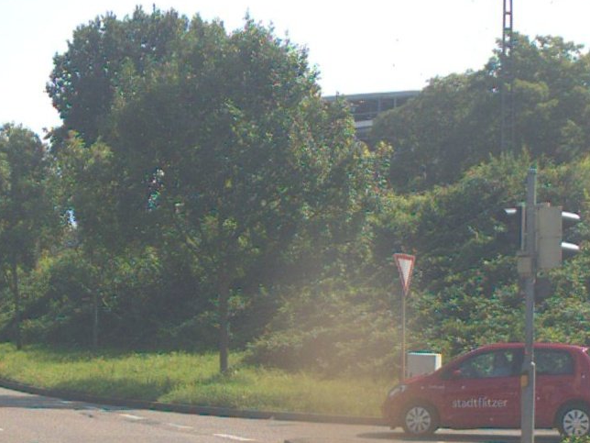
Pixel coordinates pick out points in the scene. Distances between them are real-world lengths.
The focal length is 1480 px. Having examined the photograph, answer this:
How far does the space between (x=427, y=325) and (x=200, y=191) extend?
6.06 metres

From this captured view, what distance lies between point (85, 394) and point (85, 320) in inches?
1063

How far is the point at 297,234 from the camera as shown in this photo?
34871 millimetres

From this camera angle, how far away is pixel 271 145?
33655 mm

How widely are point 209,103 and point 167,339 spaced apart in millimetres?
16698

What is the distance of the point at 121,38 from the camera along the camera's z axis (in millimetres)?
68612

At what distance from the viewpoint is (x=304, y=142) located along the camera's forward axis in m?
34.1

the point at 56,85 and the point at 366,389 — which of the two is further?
the point at 56,85

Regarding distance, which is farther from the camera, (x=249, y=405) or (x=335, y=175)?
(x=335, y=175)

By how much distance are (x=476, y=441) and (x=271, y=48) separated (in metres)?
14.7

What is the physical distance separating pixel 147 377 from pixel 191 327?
953cm

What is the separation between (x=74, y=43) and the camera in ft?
231

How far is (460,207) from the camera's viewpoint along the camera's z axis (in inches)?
1612

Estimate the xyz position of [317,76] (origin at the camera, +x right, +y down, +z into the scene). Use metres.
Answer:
(0.50, -3.16, 34.55)

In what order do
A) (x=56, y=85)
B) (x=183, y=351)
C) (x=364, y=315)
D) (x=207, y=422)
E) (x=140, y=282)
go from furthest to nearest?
(x=56, y=85) > (x=140, y=282) > (x=183, y=351) > (x=364, y=315) > (x=207, y=422)

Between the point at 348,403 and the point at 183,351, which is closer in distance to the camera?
the point at 348,403

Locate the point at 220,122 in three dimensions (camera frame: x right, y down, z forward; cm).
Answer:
(-168, -211, 3333)

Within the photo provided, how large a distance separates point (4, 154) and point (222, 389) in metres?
35.6

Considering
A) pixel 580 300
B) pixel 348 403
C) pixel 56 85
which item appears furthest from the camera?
pixel 56 85

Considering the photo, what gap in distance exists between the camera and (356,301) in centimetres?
3885

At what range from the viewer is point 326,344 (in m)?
36.3

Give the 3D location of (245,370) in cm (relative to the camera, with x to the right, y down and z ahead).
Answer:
(-125, 351, 3674)

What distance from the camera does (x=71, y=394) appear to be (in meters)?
34.6
